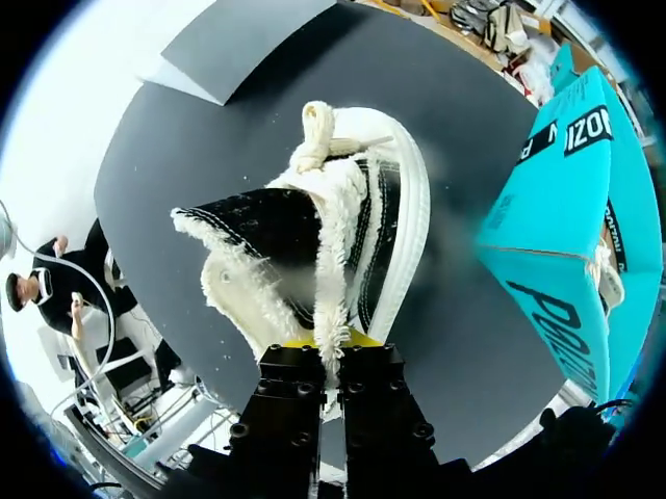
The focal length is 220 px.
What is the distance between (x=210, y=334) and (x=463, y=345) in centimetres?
33.2

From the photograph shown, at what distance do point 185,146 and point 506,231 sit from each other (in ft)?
1.349

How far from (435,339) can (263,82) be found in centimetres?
39.4

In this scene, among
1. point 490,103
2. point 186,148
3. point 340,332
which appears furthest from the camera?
point 186,148

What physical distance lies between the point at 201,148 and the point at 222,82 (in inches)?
3.90

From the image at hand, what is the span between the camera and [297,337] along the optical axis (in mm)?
112

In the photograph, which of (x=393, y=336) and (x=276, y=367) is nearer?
(x=276, y=367)

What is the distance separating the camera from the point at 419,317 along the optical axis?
0.712 ft

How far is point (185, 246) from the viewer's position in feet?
0.843

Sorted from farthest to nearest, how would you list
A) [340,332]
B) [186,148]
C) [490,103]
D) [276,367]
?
[186,148], [490,103], [340,332], [276,367]

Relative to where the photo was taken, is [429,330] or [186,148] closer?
[429,330]

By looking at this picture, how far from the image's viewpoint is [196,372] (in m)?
0.272

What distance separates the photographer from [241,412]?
264mm

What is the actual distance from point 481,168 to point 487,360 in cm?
23.7

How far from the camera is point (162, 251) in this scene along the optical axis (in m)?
0.266

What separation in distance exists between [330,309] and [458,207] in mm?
184

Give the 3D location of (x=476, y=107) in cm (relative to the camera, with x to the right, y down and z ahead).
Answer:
(17.9, -17.6, 19.2)

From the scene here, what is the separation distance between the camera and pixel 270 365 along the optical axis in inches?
3.09

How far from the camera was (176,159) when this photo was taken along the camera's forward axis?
255 mm

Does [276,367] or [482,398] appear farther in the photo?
[482,398]

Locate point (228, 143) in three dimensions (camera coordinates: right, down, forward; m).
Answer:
(-0.137, -0.134, 0.240)

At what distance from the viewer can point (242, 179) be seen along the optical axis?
0.239 meters

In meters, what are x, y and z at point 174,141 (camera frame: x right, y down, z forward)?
(-0.258, -0.170, 0.256)
